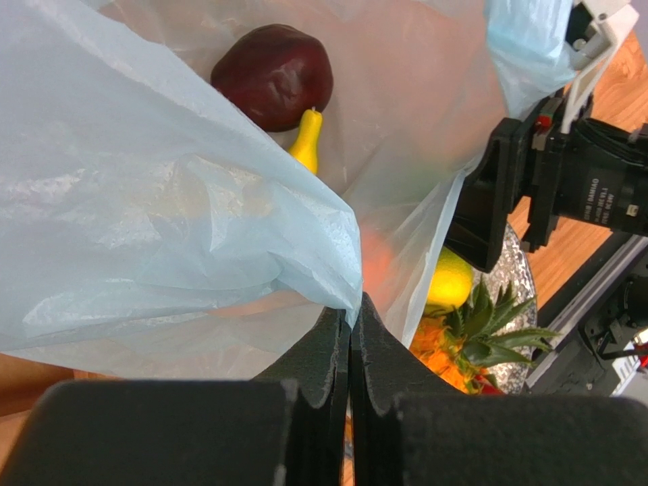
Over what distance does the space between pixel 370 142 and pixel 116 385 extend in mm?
353

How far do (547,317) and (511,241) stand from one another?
0.122 metres

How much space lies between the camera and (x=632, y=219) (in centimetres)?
23.6

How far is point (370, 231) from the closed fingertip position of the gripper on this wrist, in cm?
19.6

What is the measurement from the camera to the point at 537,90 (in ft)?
0.693

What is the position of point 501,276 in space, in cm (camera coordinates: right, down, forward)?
(17.8, 3.3, 42.6)

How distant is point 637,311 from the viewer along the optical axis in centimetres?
50.6

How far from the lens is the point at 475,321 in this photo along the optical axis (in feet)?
1.120

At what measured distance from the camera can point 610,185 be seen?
23.5 centimetres

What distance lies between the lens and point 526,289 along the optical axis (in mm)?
428

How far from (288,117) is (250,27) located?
0.292ft

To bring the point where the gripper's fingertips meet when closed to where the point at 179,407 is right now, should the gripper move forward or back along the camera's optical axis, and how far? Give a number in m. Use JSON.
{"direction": "back", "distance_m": 0.116}

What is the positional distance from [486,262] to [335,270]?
18.9 cm

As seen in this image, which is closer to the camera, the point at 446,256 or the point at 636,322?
the point at 446,256

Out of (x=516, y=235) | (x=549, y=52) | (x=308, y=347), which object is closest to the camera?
(x=308, y=347)

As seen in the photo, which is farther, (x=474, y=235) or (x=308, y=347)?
(x=474, y=235)

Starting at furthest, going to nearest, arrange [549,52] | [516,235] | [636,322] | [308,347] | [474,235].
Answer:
[636,322], [516,235], [474,235], [549,52], [308,347]

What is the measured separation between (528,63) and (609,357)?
0.462 m

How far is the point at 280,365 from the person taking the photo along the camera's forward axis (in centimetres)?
8.7

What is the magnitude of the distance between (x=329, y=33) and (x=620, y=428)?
38.8cm

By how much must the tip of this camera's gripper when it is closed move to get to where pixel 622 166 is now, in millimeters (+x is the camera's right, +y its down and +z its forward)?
(154, -63, 80)

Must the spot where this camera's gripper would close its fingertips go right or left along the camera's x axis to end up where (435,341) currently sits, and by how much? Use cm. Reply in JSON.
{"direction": "right", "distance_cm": 7.0}

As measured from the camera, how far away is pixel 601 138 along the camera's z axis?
0.232 meters

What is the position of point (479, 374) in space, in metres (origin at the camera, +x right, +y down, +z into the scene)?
(0.124, 0.104, 0.339)

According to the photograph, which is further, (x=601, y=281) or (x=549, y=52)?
(x=601, y=281)

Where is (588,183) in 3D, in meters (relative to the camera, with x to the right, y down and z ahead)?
(0.153, -0.034, 0.242)

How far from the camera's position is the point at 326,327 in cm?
10.9
